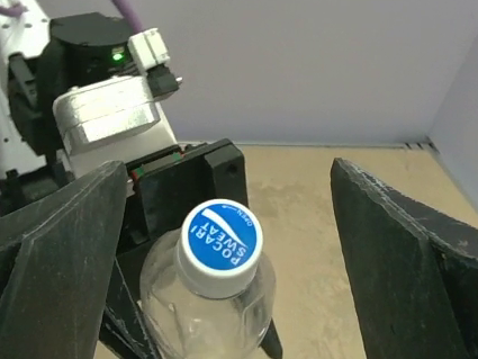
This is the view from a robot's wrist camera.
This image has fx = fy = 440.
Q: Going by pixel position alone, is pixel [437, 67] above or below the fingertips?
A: above
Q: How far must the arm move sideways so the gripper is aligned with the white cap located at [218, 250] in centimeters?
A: 0.3 cm to the left
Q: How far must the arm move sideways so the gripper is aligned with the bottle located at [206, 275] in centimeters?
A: 0.7 cm to the left
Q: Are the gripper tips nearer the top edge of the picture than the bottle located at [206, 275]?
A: yes
